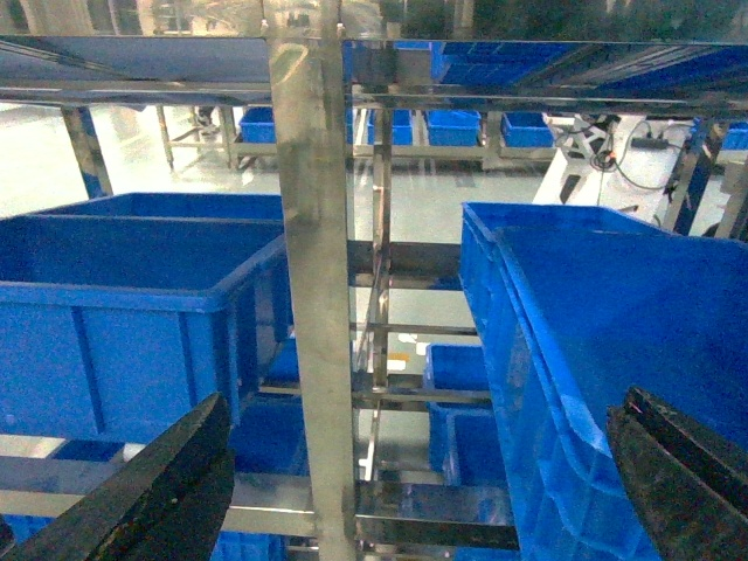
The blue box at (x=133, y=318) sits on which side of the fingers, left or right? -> Left.
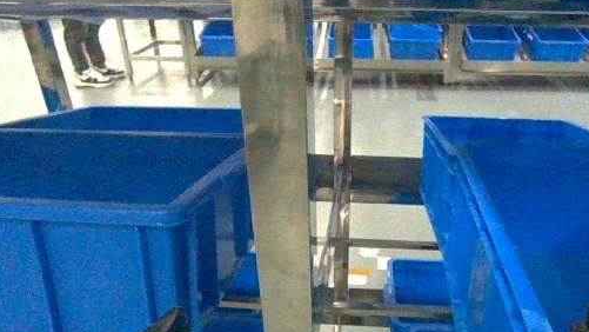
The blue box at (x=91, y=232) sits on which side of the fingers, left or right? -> Left.
